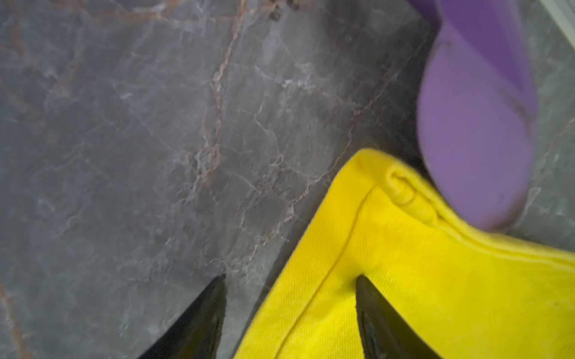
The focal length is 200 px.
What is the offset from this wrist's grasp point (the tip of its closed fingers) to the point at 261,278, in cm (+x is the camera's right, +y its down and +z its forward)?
(-1.3, -0.5, 0.0)

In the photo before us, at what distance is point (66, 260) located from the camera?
0.088 m

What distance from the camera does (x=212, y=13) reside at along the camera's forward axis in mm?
74

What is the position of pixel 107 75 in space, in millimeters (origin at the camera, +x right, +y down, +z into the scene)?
(-68, -35, 75)

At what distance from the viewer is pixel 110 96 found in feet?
0.252

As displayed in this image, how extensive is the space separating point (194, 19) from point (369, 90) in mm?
71

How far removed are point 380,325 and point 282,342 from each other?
5.5 centimetres

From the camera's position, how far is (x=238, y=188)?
86mm

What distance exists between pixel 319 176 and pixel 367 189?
0.067 feet

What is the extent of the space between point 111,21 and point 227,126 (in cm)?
5.2

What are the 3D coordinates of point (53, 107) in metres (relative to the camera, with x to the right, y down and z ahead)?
(-0.089, -0.024, 0.076)

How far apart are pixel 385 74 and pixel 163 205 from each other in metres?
0.104

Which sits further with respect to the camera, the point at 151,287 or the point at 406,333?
the point at 151,287

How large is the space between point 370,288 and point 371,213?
29mm

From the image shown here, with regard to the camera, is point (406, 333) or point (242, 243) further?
point (242, 243)

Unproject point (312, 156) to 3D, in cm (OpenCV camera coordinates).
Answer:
(1.1, -0.8, 8.5)

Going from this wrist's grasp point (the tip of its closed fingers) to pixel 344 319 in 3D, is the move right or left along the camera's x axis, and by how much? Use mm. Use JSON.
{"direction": "right", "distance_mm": 28}

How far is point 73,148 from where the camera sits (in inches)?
3.12

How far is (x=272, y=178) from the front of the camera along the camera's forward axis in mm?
86

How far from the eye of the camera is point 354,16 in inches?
2.97

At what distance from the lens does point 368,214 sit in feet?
0.292

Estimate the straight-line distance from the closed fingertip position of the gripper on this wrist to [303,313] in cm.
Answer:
1.3

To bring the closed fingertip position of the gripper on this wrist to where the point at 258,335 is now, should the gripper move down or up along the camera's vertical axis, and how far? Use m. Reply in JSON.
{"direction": "down", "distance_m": 0.023}

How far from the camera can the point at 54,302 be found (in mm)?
91
